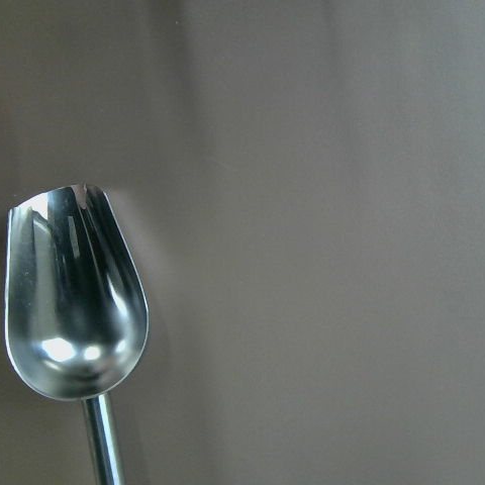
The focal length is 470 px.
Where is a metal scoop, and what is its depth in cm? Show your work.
Position in the image: (74, 303)
Edge pixels: (4, 334), (148, 334)
Size in the image = 148 − 4 = 144 px
Actual size ≈ 9.6 cm
Depth = focal length × actual size ÷ size in the image = 470 × 9.6 ÷ 144 = 31.3 cm
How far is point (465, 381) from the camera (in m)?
0.360
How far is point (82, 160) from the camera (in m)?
0.343
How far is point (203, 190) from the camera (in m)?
0.346
